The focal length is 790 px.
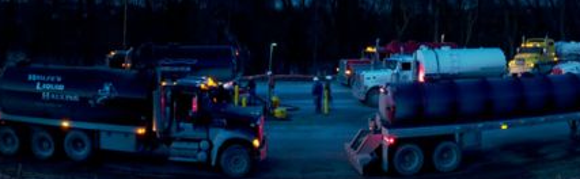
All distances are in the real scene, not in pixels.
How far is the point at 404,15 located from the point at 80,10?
81.3 ft

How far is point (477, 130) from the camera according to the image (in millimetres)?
19864

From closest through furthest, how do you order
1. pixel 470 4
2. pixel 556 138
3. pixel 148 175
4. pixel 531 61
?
1. pixel 148 175
2. pixel 556 138
3. pixel 531 61
4. pixel 470 4

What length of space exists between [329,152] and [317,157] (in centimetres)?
88

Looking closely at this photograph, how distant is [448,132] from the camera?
63.4 ft

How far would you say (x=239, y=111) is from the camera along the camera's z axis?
1909 cm

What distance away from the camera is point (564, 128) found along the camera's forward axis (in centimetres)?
2644

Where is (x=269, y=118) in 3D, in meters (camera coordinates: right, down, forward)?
(-0.74, 1.04, 28.39)

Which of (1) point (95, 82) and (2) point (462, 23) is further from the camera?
(2) point (462, 23)

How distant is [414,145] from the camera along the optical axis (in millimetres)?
19220

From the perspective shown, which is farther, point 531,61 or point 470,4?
point 470,4

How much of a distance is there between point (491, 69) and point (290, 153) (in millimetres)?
15000

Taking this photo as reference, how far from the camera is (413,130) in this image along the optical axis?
19.0 metres

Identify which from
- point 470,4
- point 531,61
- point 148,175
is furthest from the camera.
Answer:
point 470,4

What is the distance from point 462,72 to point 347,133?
9.07 meters

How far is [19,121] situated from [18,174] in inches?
173

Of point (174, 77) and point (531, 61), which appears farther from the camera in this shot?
point (531, 61)

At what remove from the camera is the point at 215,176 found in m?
18.6

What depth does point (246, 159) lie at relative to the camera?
60.5 ft

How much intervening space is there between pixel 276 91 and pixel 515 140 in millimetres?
17448

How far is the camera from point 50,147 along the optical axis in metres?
20.2

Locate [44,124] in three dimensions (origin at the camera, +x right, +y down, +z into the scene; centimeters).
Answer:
(-632, 89, 2011)

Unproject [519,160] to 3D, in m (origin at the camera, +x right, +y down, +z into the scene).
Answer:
(6.03, 1.87, 21.09)
